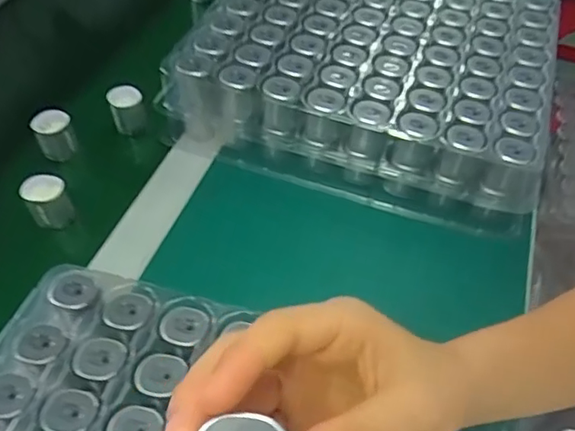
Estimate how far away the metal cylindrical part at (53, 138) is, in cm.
49.9
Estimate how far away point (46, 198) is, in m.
0.436
